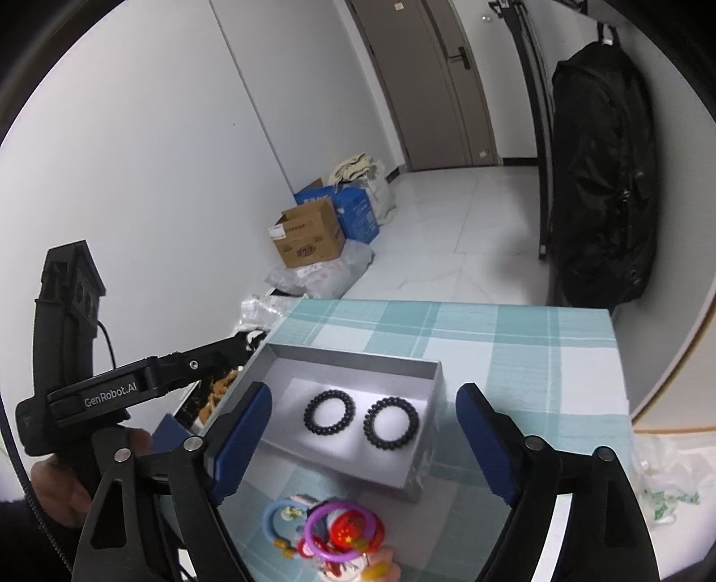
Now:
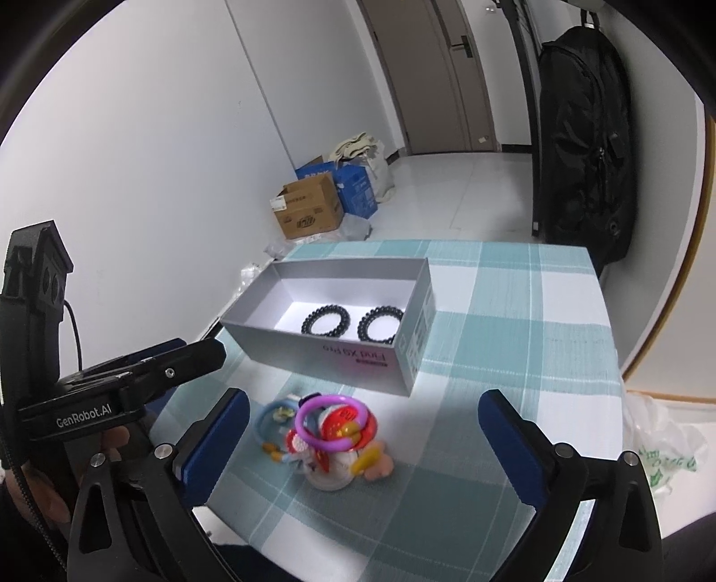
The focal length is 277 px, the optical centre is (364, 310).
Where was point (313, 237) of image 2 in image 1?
[314, 266]
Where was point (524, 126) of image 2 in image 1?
[528, 140]
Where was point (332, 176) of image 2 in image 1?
[331, 201]
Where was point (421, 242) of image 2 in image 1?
[430, 306]
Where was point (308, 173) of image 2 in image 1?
[308, 198]
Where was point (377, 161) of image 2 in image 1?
[378, 183]
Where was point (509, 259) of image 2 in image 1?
[527, 331]
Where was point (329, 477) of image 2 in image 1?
[340, 576]
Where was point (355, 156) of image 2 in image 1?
[354, 178]
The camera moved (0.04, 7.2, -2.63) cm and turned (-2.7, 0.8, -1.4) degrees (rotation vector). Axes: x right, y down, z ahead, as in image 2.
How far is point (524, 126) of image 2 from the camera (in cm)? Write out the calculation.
Same point in image 1: (528, 140)
Lens distortion: too large to triangulate
Estimated depth ≈ 157.0 cm
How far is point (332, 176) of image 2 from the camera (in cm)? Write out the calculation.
Same point in image 1: (331, 201)
Lens distortion: too large to triangulate
Estimated depth ≈ 119.1 cm
